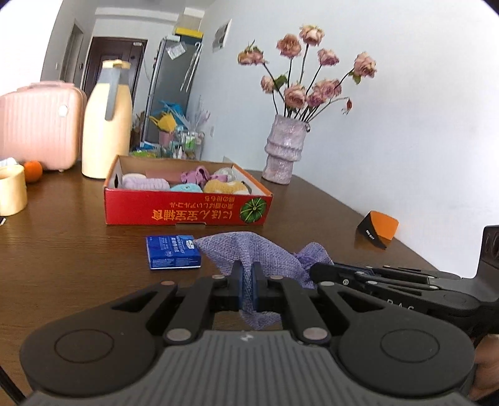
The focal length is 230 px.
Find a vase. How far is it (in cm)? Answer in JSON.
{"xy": [284, 141], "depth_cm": 77.7}
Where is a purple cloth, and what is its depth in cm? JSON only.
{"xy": [224, 248], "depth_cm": 15.7}
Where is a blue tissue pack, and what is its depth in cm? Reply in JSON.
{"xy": [167, 251], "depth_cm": 30.9}
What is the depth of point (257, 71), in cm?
139.2
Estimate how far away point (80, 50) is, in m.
2.546
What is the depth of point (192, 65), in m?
2.670
